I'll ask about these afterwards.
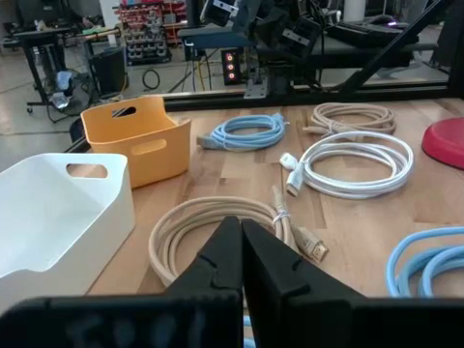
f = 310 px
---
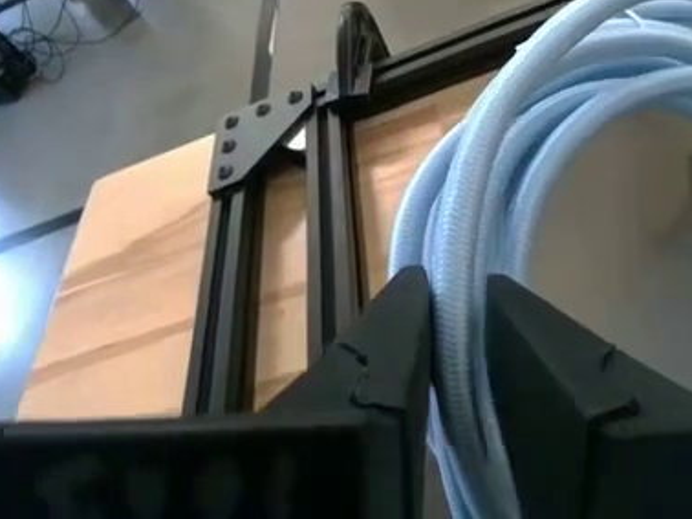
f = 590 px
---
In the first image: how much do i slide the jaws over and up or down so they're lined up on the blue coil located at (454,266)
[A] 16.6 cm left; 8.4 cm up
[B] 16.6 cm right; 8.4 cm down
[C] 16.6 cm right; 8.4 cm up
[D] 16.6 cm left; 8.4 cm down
B
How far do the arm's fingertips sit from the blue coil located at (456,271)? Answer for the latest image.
0.6 cm
